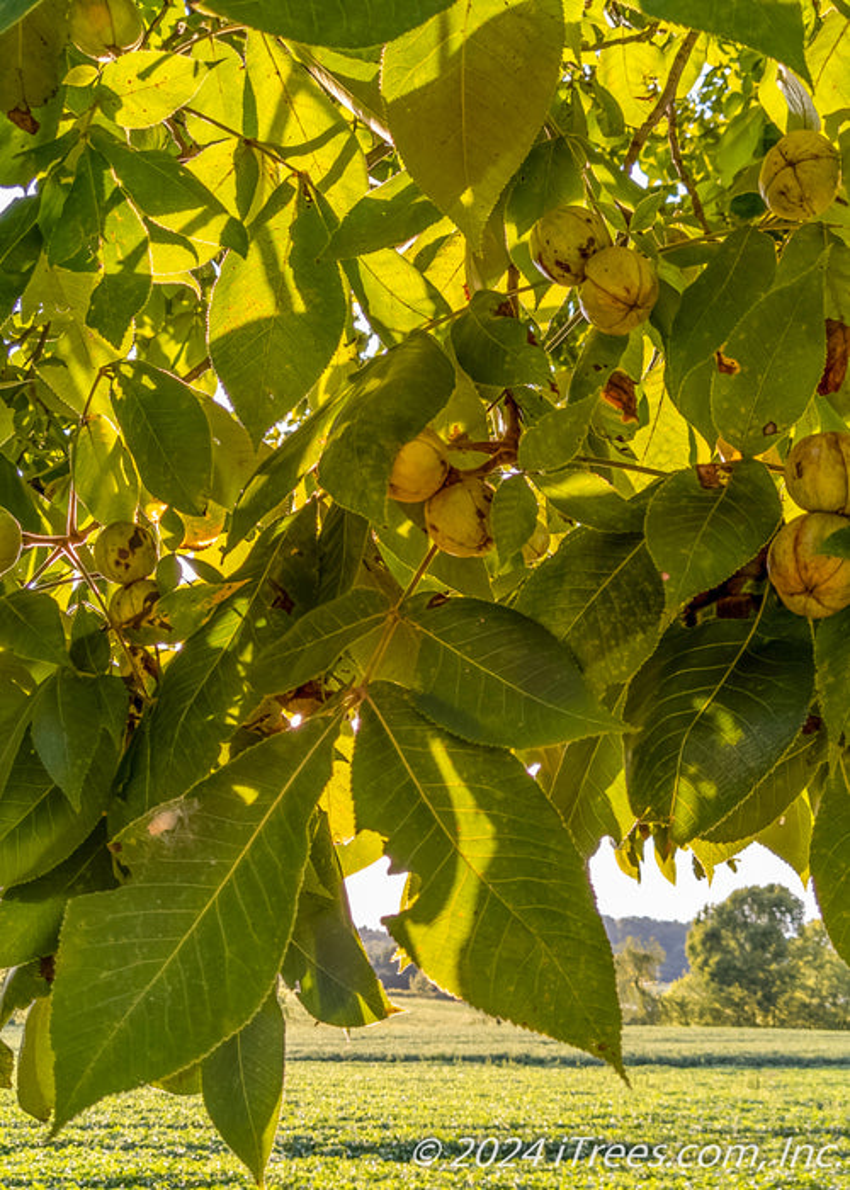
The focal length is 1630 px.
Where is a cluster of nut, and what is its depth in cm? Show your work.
Position in the image: (595, 269)
Endpoints: (543, 216), (646, 318)
Span in the image = sqrt((646 - 543)^2 + (318 - 216)^2) = 145 px
Real span ≈ 6.3 cm
Depth = focal length * real span / span in the image = 1630 * 6.3 / 145 = 70.8 cm
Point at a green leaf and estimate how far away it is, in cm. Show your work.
Position in the image: (186, 923)
Endpoints: (56, 1124), (325, 719)
Span in the image = sqrt((325 - 56)^2 + (1124 - 719)^2) = 486 px
Real span ≈ 16.9 cm
Depth = focal length * real span / span in the image = 1630 * 16.9 / 486 = 56.7 cm
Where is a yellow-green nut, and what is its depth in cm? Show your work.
Position in the image: (801, 175)
Endpoints: (784, 218), (818, 133)
Span in the image = sqrt((818 - 784)^2 + (218 - 133)^2) = 92 px
Real span ≈ 3.9 cm
Depth = focal length * real span / span in the image = 1630 * 3.9 / 92 = 69.1 cm
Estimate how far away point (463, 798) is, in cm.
60.0
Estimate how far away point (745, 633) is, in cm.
60.7
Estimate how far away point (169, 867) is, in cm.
58.3
